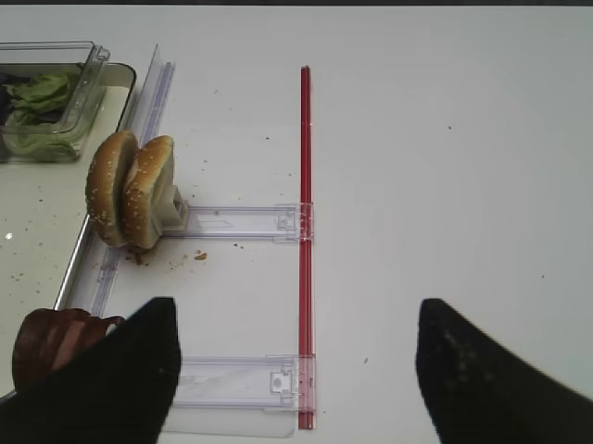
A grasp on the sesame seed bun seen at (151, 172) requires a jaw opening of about 29 millimetres.
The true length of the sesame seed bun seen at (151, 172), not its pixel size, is 86 millimetres.
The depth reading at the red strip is 310 millimetres.
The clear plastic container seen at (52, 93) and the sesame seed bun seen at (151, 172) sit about 223 millimetres from each other.
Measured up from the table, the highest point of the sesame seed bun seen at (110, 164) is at 96 millimetres.
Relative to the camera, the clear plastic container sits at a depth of 473 millimetres.
